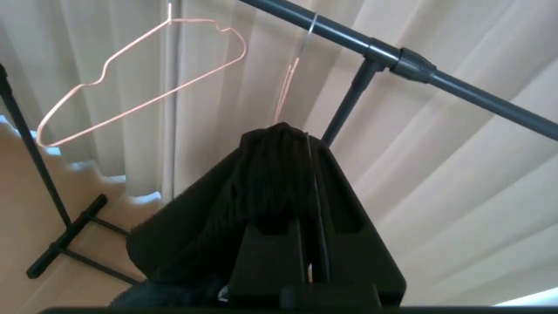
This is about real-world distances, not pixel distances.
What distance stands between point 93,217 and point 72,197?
0.556 feet

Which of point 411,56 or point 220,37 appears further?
point 220,37

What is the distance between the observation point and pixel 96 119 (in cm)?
112.5

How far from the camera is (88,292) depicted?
3.634 feet

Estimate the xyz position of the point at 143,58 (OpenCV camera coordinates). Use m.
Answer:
(-0.411, -0.304, 0.861)

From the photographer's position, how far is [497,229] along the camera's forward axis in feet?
2.965

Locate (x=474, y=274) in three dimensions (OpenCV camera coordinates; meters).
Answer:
(0.769, 0.457, 1.098)

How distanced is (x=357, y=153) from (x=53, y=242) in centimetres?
126.5

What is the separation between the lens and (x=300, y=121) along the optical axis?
2.735 ft

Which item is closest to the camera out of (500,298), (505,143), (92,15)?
(505,143)

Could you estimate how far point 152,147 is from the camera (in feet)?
3.811

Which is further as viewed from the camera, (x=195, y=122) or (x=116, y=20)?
(x=195, y=122)

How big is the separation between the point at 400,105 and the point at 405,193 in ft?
1.099

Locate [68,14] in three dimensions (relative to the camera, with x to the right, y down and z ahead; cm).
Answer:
(-61.4, -42.0, 82.1)

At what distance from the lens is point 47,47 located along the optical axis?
957 millimetres

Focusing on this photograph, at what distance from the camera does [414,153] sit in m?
0.807

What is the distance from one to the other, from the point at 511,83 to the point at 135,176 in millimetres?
1357

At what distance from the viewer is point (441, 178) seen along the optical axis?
82.8cm

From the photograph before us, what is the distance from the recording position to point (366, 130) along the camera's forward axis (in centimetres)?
81.6

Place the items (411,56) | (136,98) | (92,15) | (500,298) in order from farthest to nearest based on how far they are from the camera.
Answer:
(500,298)
(136,98)
(92,15)
(411,56)

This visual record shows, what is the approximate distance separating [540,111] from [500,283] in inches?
31.64

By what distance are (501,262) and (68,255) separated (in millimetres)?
1679

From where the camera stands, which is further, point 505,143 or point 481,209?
point 481,209
